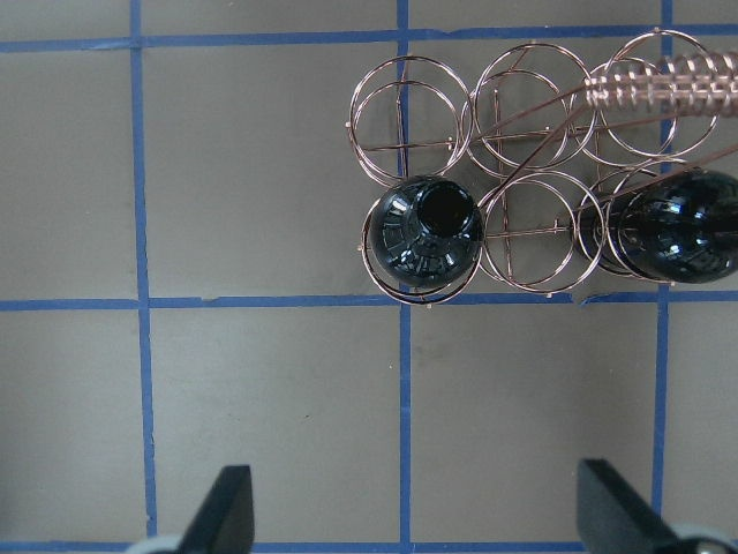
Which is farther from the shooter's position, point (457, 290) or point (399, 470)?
point (399, 470)

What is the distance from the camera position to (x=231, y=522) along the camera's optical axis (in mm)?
123

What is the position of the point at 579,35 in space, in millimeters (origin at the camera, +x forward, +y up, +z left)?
(477, 214, -182)

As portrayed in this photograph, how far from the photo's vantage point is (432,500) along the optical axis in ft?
1.669

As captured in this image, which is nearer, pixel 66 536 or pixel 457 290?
pixel 457 290

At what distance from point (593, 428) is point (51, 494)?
1.724 ft

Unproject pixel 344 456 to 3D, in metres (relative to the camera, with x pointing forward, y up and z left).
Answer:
(0.508, -0.174, 0.030)

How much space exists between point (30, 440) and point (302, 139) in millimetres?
391

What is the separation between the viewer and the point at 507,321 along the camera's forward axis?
496 mm

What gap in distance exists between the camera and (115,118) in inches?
19.28

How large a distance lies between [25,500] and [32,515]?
0.054ft

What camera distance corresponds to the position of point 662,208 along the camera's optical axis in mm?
332

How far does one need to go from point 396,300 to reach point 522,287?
0.117m

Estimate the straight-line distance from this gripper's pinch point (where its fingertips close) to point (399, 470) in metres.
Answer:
0.370

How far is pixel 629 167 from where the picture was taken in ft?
1.541

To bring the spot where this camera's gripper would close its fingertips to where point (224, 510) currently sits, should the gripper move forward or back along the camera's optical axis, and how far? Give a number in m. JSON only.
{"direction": "back", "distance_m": 0.040}

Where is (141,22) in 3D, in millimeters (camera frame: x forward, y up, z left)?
(483, 228, 214)

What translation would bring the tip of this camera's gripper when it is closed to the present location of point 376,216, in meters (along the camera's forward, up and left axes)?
(0.179, 0.096, 0.010)

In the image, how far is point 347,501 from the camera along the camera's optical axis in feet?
1.676

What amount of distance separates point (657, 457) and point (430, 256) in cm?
35.0

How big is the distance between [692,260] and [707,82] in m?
0.181

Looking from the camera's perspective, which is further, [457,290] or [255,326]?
[255,326]

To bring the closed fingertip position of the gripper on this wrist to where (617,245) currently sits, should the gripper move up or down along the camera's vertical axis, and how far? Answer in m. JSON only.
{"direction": "up", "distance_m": 0.080}

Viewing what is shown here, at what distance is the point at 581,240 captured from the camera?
43.6cm

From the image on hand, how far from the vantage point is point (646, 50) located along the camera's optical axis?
477 millimetres
